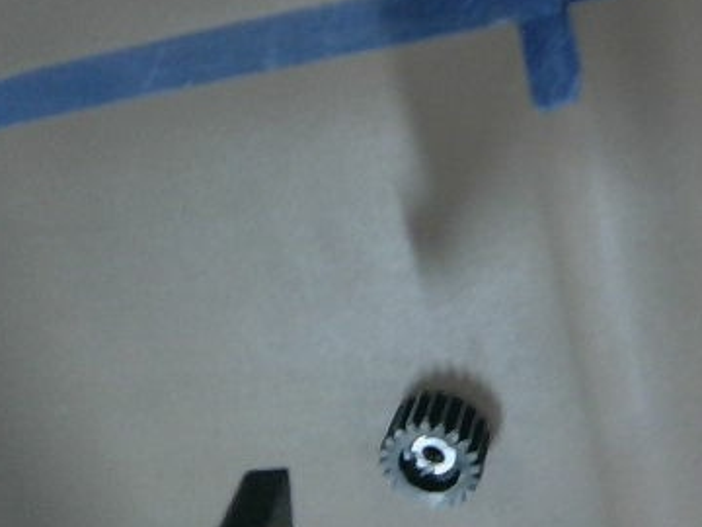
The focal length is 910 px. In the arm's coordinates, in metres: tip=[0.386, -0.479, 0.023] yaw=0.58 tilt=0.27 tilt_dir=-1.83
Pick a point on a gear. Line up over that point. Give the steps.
Gear: at (439, 444)
Going straight down, the gripper lands at: (535, 407)
Offset right in the image ~ -0.019 m
Offset up in the image ~ -0.005 m
Image right, in the arm's axes = (cos(yaw), sin(yaw)) = (cos(0.58), sin(0.58)) = (0.836, 0.548)
Image up, in the arm's axes = (-sin(yaw), cos(yaw)) = (-0.548, 0.836)
Move = offset right * image right + offset up * image up = -0.019 * (0.836, 0.548) + (-0.005) * (-0.548, 0.836) = (-0.013, -0.015) m
Goal = tip + move = (0.386, -0.479) + (-0.013, -0.015) = (0.373, -0.494) m
Distance to move = sqrt((-0.013)**2 + (-0.015)**2) = 0.01985 m
Lined up to begin with (within 0.02 m)? 0.01985 < 0.02, so yes
